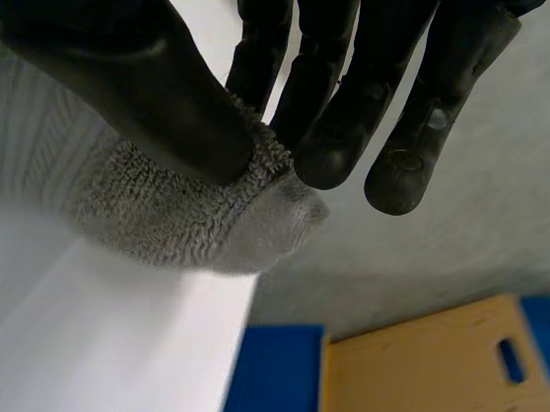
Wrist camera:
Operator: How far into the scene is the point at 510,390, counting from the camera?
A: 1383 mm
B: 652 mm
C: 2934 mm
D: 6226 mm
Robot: B
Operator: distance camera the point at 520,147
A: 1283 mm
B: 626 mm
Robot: B
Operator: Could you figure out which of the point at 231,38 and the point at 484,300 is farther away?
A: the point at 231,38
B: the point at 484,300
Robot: B
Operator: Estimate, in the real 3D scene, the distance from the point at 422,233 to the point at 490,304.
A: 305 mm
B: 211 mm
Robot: B
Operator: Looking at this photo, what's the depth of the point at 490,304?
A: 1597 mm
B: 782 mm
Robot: B
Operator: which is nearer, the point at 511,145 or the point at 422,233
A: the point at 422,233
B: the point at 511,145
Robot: B
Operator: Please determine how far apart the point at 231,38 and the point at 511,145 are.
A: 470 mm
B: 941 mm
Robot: A
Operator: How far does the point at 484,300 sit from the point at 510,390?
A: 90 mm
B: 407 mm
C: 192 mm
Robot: C
